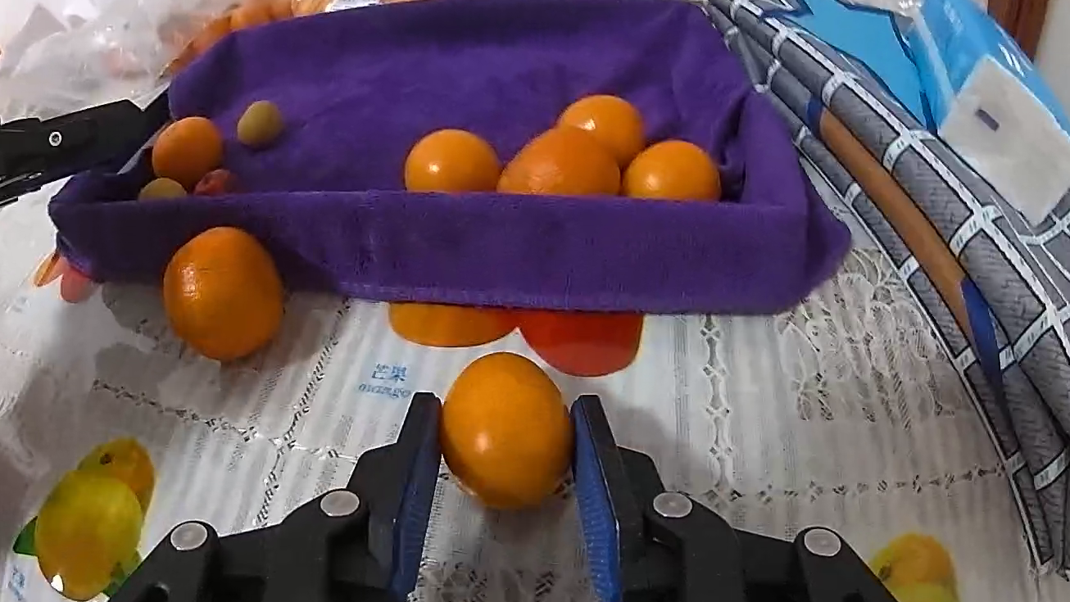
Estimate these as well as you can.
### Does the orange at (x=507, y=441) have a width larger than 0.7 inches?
yes

